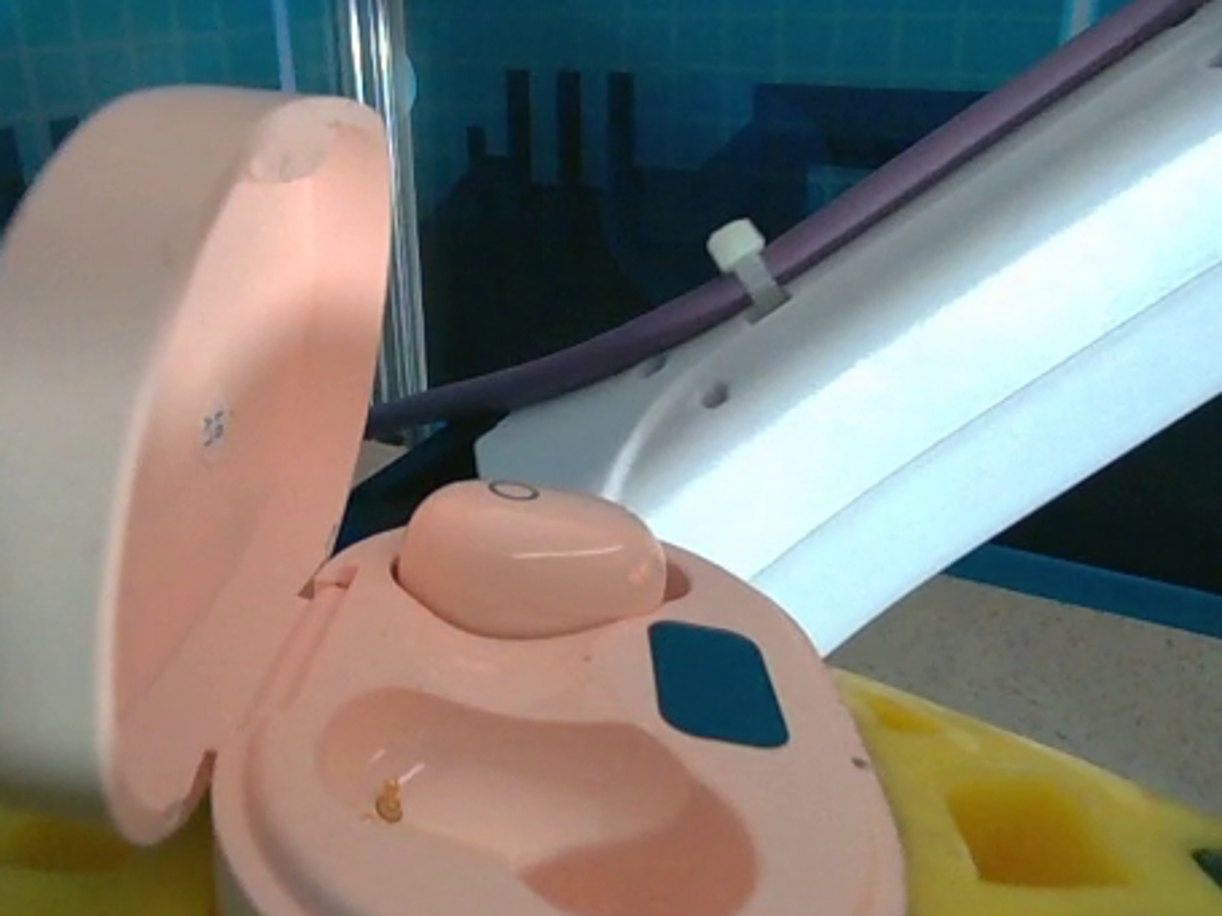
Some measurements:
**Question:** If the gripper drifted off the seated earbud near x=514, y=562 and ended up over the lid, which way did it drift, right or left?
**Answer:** left

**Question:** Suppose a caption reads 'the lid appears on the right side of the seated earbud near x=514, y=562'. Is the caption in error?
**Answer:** yes

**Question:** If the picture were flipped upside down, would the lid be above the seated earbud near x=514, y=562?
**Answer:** no

